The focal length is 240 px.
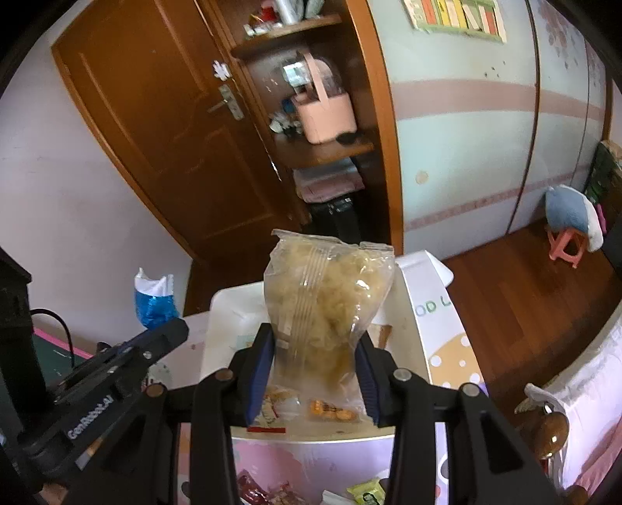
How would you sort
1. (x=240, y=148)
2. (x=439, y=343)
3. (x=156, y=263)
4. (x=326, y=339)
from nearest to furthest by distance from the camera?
(x=326, y=339), (x=439, y=343), (x=240, y=148), (x=156, y=263)

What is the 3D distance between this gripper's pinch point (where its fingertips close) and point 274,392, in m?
0.249

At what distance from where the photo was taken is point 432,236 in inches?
37.65

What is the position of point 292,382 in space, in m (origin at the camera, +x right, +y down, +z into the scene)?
(-0.010, 0.060, 0.114)

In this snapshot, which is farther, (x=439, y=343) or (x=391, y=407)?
(x=439, y=343)

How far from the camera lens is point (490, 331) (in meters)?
0.840

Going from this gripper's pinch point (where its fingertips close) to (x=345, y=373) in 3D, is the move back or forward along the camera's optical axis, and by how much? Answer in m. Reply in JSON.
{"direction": "back", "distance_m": 0.023}

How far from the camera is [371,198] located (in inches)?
36.87

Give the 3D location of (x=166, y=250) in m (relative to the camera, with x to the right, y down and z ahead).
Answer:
(-0.946, -0.109, 1.334)

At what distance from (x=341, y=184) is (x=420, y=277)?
0.684 m

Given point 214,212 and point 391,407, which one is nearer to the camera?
point 391,407

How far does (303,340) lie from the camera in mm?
107

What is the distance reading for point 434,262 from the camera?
0.451m

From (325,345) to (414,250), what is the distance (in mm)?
1015

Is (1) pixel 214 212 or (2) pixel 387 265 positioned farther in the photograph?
(1) pixel 214 212

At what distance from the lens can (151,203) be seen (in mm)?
1209

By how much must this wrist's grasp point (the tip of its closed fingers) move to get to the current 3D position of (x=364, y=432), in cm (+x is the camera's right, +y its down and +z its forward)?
(6.6, 17.5, 11.8)

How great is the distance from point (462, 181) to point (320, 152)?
0.559 meters

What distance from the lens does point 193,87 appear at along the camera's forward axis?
2.484 ft

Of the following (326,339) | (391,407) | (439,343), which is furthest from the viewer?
(439,343)

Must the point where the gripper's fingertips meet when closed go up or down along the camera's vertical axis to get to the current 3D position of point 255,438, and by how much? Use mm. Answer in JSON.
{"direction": "down", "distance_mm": 179}

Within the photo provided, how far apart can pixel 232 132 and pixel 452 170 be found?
99.3 cm

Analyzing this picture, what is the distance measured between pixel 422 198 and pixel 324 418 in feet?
2.585

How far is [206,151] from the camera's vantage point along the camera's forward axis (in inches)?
40.84

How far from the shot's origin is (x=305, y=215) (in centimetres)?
147.5

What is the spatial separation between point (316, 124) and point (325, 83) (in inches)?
5.86

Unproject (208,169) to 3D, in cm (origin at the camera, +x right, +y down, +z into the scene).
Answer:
(-55.7, -53.3, 112.3)
